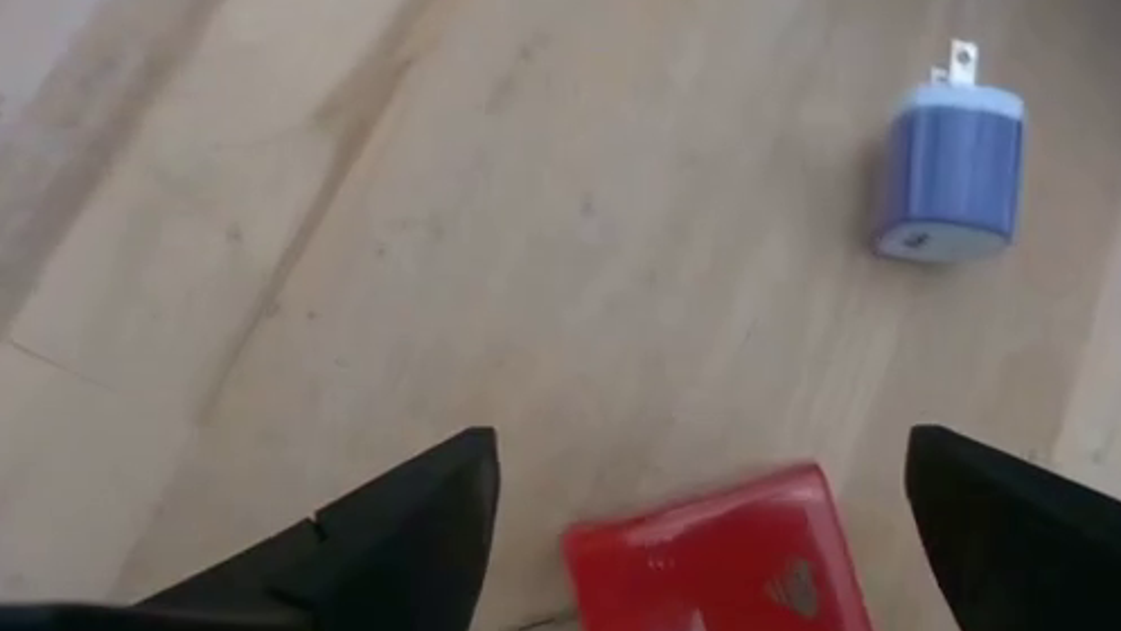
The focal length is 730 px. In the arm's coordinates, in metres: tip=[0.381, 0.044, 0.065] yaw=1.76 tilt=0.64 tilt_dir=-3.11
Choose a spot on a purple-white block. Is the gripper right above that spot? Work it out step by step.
Purple-white block: pixel (948, 172)
Spot straight below the gripper: (646, 483)
Gap right in the image: about 0.062 m
Gap up in the image: about 0.065 m
Image right, in the arm's axes = (cos(yaw), sin(yaw)) = (cos(1.76), sin(1.76)) = (-0.188, 0.982)
Image up, in the arm's axes = (-sin(yaw), cos(yaw)) = (-0.982, -0.188)
Move = gap right * image right + gap up * image up = 0.062 * (-0.188, 0.982) + 0.065 * (-0.982, -0.188) = (-0.075, 0.049) m
Goal = tip + move = (0.381, 0.044) + (-0.075, 0.049) = (0.306, 0.093) m
Distance to move = sqrt((-0.075)^2 + 0.049^2) = 0.090 m
Lined up (within 0.02 m)? 0.090 >= 0.02, so no
